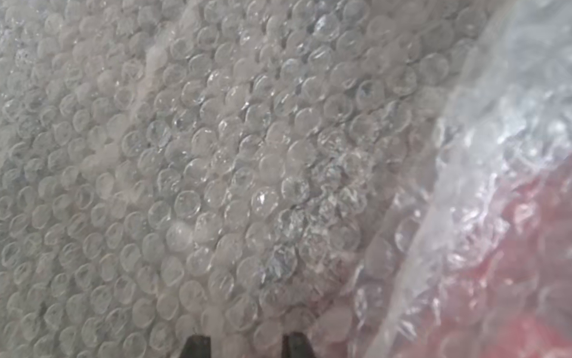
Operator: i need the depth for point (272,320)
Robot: 5.5 inches.
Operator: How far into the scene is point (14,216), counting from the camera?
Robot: 6.4 inches.
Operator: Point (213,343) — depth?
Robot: 5.6 inches.
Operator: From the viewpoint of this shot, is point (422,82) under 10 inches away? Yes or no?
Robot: Yes.
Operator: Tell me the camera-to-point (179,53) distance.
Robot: 6.1 inches.
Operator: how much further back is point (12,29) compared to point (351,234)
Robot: 1.2 inches.
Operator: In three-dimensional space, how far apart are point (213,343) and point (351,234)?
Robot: 2.3 inches.
